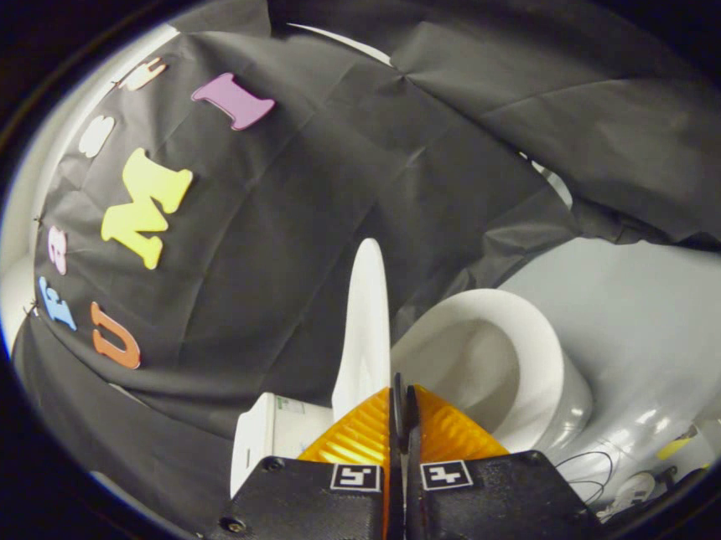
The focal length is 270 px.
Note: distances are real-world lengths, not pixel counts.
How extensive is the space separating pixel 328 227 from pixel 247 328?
530mm

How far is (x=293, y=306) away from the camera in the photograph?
3.181 feet

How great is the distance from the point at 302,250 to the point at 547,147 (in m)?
0.831

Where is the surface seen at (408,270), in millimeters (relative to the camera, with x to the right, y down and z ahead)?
(186, -1, 1037)

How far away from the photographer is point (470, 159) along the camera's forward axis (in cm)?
77.1

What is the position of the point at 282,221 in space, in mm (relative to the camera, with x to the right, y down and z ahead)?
(-264, -185, 861)

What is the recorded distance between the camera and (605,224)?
553 mm

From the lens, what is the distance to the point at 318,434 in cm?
47.2

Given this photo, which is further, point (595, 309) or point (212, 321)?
point (212, 321)

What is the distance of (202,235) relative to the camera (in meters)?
0.793

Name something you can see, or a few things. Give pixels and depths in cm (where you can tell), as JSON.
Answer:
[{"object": "pale grey floor", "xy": [653, 312]}, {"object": "tank", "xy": [267, 434], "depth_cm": 40.6}]

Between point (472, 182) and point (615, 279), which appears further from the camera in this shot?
point (472, 182)

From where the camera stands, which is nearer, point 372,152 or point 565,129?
point 565,129

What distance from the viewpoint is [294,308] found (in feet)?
3.196

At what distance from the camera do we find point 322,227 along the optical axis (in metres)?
0.905

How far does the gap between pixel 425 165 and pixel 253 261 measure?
696 millimetres

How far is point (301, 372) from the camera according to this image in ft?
3.518

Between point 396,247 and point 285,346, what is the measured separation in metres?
0.622
